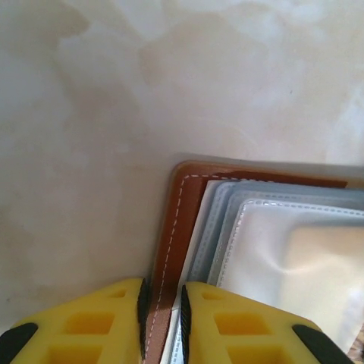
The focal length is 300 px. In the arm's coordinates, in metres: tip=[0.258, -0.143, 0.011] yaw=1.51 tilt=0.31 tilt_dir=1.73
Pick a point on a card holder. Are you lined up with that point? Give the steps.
Card holder: at (169, 243)
Spot straight below the gripper: (165, 293)
Gap right in the image ≈ 0.001 m
Gap up in the image ≈ 0.019 m
Image right, in the arm's axes = (cos(yaw), sin(yaw)) = (cos(1.51), sin(1.51)) = (0.061, 0.998)
Image up, in the arm's axes = (-sin(yaw), cos(yaw)) = (-0.998, 0.061)
Move = gap right * image right + gap up * image up = 0.001 * (0.061, 0.998) + 0.019 * (-0.998, 0.061) = (-0.019, 0.002) m
Target = tip + move = (0.258, -0.143) + (-0.019, 0.002) = (0.239, -0.141) m
Length of the move = sqrt((-0.019)^2 + 0.002^2) = 0.019 m
Lined up (within 0.02 m)? 0.019 < 0.02, so yes
